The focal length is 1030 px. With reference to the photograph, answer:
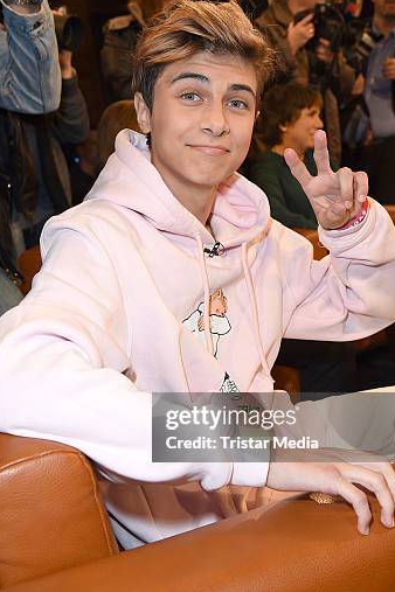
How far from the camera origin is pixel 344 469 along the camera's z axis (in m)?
1.15

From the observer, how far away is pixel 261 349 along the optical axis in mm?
1483

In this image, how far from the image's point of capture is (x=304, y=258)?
5.33ft

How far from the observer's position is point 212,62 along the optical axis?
4.68 feet

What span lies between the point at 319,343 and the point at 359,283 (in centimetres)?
98

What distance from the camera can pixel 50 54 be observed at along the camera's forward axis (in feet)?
6.67

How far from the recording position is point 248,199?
160 centimetres

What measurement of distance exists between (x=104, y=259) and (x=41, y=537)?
0.39 meters

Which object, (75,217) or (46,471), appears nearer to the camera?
(46,471)

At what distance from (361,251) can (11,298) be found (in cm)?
66

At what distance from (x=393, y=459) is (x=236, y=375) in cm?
25

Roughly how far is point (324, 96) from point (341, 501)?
2.40 meters

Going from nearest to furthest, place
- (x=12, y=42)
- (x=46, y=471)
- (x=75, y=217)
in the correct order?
1. (x=46, y=471)
2. (x=75, y=217)
3. (x=12, y=42)

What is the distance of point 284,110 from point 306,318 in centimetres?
152

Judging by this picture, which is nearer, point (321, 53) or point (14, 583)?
point (14, 583)

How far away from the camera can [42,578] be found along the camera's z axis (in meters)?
1.04

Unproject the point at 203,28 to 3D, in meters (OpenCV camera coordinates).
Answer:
(0.01, -0.37, 1.41)

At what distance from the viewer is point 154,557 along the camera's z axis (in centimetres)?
106

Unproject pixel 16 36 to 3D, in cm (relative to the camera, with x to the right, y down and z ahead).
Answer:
(-35, -50, 199)

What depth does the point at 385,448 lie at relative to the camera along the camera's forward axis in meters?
1.41

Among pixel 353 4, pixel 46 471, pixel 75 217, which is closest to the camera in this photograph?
pixel 46 471

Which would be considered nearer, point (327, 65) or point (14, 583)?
point (14, 583)

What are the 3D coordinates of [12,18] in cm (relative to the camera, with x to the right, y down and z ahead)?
(-35, -53, 196)
